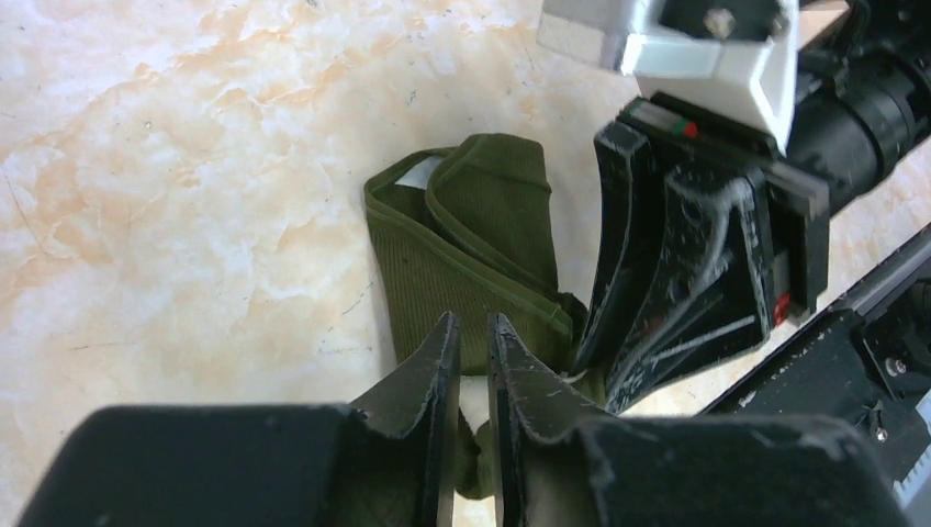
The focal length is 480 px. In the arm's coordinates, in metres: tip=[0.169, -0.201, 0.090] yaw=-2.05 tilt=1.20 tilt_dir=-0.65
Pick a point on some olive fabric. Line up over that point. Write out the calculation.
Olive fabric: pixel (460, 235)
Spot straight below the gripper: (406, 351)
Offset right in the picture ≈ 0.021 m
Offset up in the picture ≈ 0.055 m
Picture right, in the arm's axes = (cos(yaw), sin(yaw)) = (cos(-2.05), sin(-2.05)) = (-0.461, -0.887)
Picture up, in the arm's axes = (-sin(yaw), cos(yaw)) = (0.887, -0.461)
Move = offset right × picture right + offset up × picture up = 0.021 × (-0.461, -0.887) + 0.055 × (0.887, -0.461) = (0.039, -0.044) m
New position = tip + move = (0.169, -0.201) + (0.039, -0.044) = (0.208, -0.245) m
Length of the move = √(0.039² + (-0.044)²) = 0.059 m
Lined up before moving (within 0.02 m)? 0.059 ≥ 0.02, so no
